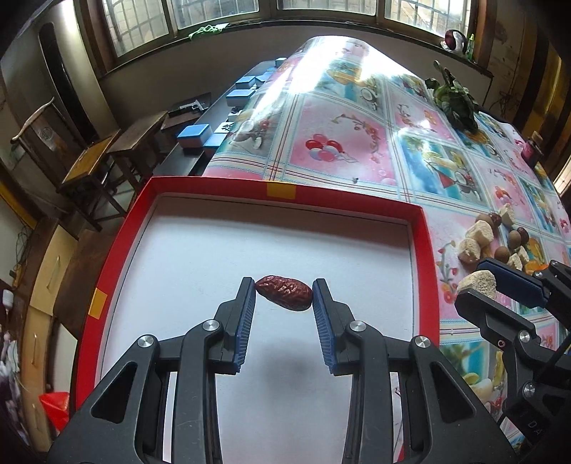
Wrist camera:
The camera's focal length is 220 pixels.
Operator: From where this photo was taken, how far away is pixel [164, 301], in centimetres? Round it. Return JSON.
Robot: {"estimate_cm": 15}
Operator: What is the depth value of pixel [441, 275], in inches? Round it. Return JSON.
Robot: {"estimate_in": 6}
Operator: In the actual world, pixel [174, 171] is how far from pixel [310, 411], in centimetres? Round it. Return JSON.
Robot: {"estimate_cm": 29}
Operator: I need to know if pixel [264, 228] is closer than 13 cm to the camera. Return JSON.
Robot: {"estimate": false}
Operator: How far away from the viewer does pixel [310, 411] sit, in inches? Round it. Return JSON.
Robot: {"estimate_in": 4}
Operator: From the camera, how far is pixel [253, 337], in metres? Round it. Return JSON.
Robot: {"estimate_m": 0.14}
